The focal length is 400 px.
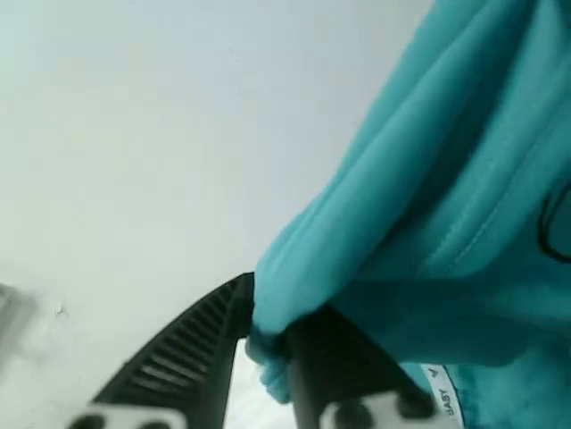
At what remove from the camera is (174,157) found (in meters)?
0.45

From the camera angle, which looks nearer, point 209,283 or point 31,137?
point 31,137

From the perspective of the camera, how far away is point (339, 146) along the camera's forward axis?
0.46m

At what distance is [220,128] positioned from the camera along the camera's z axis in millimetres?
441

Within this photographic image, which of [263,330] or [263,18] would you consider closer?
[263,330]

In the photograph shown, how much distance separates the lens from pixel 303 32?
0.41m

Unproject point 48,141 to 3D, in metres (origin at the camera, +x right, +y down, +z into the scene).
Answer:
(-0.252, -0.079, 0.433)

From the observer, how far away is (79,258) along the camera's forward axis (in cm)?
48.6

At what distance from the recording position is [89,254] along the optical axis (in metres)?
0.48

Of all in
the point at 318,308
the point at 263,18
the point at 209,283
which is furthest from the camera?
the point at 209,283

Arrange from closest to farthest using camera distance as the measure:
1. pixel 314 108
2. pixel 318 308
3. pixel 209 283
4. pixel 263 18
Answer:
1. pixel 318 308
2. pixel 263 18
3. pixel 314 108
4. pixel 209 283

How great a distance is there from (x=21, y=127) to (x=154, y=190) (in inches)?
5.87

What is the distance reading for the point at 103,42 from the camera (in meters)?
0.41

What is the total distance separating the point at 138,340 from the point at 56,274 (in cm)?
13.5

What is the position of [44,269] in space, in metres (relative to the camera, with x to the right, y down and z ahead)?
(-0.288, 0.065, 0.486)

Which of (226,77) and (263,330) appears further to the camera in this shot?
(226,77)

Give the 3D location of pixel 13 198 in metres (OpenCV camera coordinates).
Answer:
(-0.301, -0.019, 0.451)

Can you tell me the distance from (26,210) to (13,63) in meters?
0.16

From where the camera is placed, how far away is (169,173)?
45.8 cm

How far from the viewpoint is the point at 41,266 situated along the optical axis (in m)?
0.48

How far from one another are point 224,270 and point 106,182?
0.567 ft

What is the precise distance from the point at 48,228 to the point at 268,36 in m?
0.33

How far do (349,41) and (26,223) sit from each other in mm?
411
